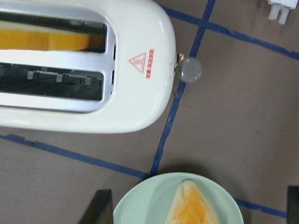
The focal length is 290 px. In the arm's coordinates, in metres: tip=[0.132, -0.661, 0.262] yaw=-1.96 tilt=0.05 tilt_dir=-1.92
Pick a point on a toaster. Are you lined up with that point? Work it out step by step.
Toaster: pixel (135, 96)
Spot straight below the gripper: (176, 114)
Error right in the picture ≈ -0.042 m
Error up in the picture ≈ 0.045 m
Picture right, in the arm's axes = (cos(yaw), sin(yaw)) = (cos(-1.96), sin(-1.96)) = (-0.379, -0.925)
Picture up, in the arm's axes = (-sin(yaw), cos(yaw)) = (0.925, -0.379)
Move = error right * picture right + error up * picture up = -0.042 * (-0.379, -0.925) + 0.045 * (0.925, -0.379) = (0.058, 0.022) m
New position = tip + move = (0.132, -0.661) + (0.058, 0.022) = (0.190, -0.639) m
Length of the move = sqrt(0.058^2 + 0.022^2) = 0.062 m
Lined up (within 0.02 m)? 0.062 >= 0.02, so no
